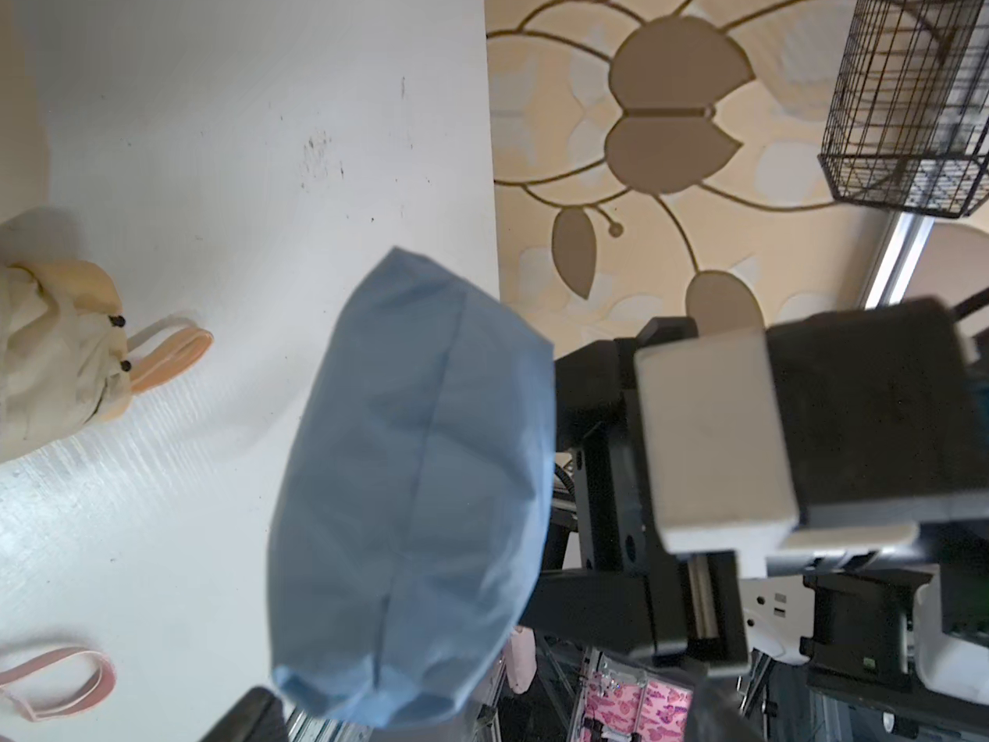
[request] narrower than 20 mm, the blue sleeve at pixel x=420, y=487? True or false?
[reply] false
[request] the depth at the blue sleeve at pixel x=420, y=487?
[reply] 8 cm
